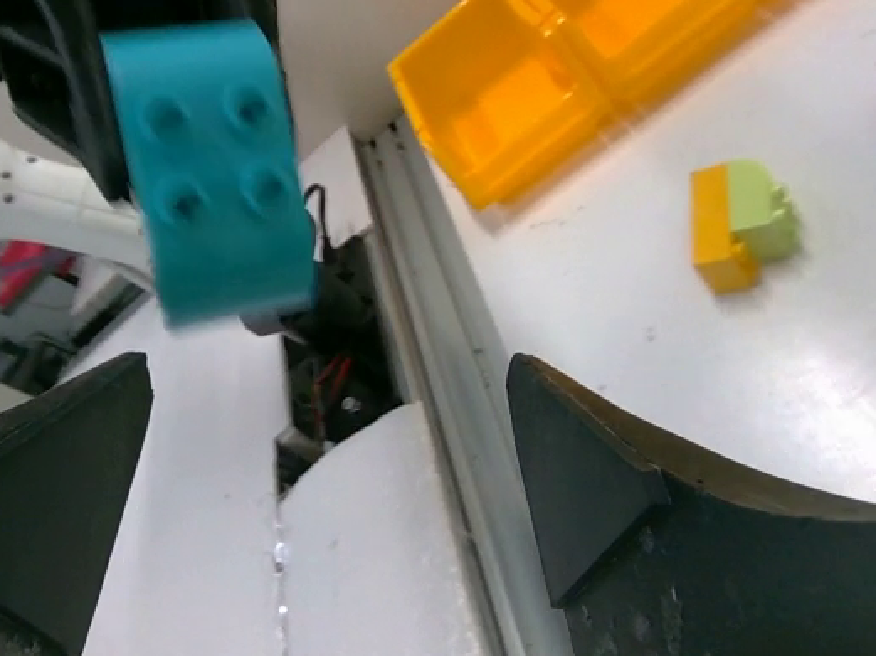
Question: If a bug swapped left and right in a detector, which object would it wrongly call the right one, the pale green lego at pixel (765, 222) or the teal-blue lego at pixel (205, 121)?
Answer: The teal-blue lego.

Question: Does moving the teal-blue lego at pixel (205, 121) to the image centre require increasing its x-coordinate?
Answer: Yes.

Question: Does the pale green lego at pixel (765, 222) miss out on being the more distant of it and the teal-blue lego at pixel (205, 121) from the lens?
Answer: No.

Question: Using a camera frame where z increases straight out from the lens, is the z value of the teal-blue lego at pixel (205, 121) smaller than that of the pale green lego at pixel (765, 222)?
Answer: Yes.

